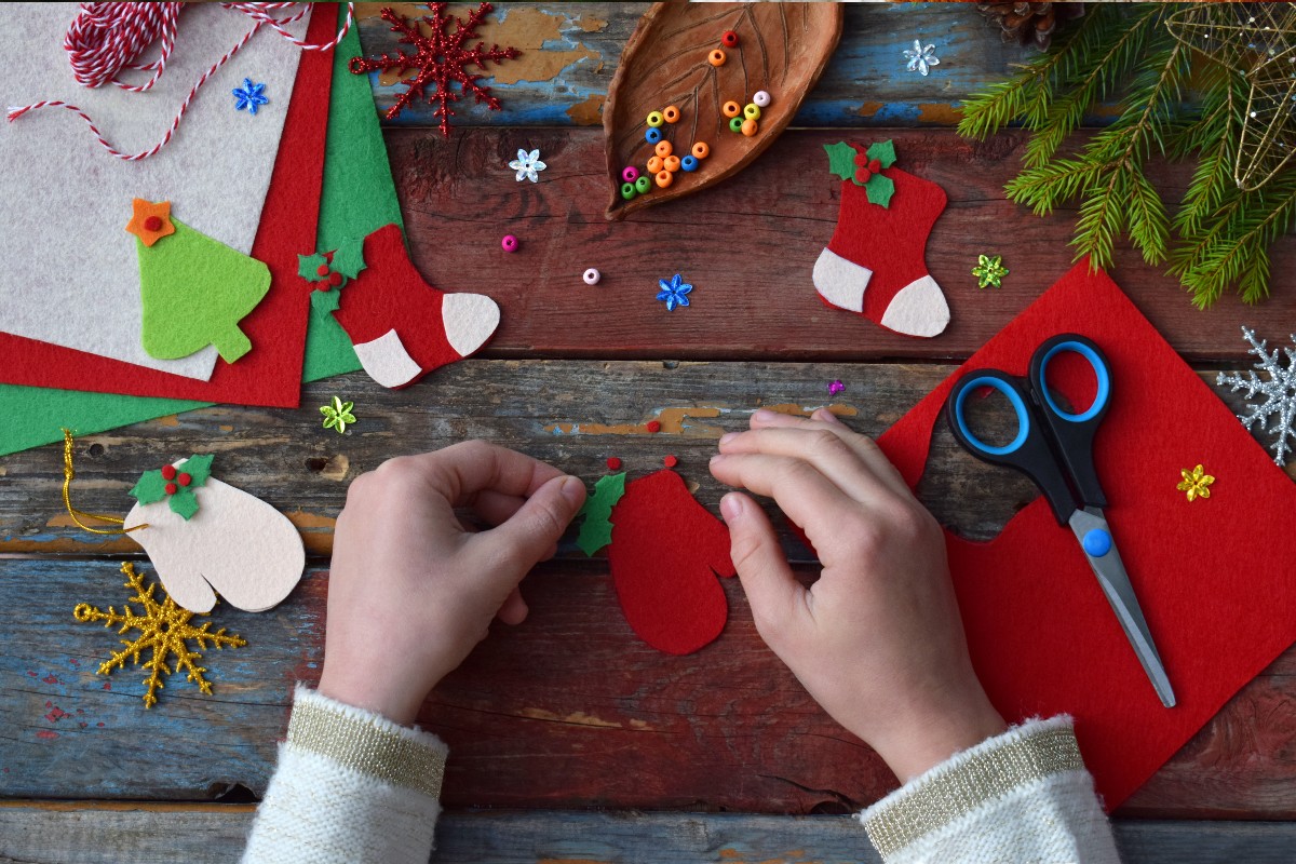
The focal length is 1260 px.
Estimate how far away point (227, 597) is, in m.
0.540
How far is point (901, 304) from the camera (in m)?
0.553
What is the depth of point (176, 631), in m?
0.540
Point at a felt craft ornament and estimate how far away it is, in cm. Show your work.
Position in the image: (396, 310)
Endpoints: (300, 255), (474, 351)
Span in the image = sqrt((474 - 300)**2 + (351 - 255)**2) = 199 px
True span ~ 8.7 cm
Distance = focal length * true span / span in the image = 1260 * 8.7 / 199 = 55.1 cm
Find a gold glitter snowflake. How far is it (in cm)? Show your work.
Position in the image: (157, 636)
Endpoints: (80, 604), (206, 667)
Span in the image = sqrt((206 - 80)**2 + (667 - 604)**2) = 141 px
True span ~ 6.0 cm
Distance = focal length * true span / span in the image = 1260 * 6.0 / 141 = 53.6 cm
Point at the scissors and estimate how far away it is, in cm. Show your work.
Position in the image: (1064, 473)
Endpoints: (997, 369), (1173, 706)
Span in the image = sqrt((1173 - 997)**2 + (706 - 369)**2) = 380 px
True span ~ 16.0 cm
Distance = focal length * true span / span in the image = 1260 * 16.0 / 380 = 53.1 cm
